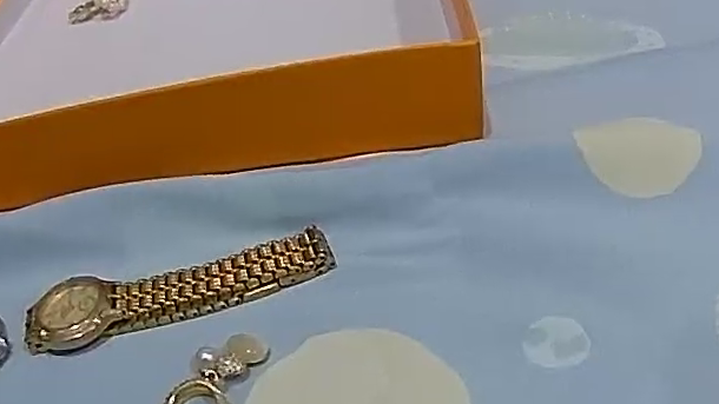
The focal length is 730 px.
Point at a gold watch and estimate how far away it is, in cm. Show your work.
Pixel: (77, 312)
Edge pixels: (25, 327), (328, 243)
Size in pixels = √((328 − 25)² + (327 − 243)²) = 314 px
Physical size ≈ 8.0 cm
Distance from the camera = focal length × physical size / size in pixels = 730 × 8.0 / 314 = 18.6 cm
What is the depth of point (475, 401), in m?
0.141
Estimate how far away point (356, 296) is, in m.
0.167
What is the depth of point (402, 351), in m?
0.154
